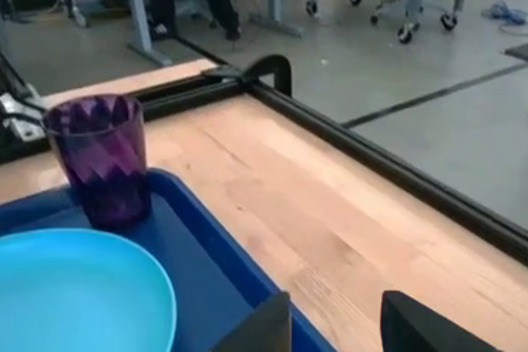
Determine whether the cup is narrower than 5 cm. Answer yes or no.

no

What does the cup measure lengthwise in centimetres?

around 13.1 cm

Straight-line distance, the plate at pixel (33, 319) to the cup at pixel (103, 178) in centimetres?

around 13.3 cm

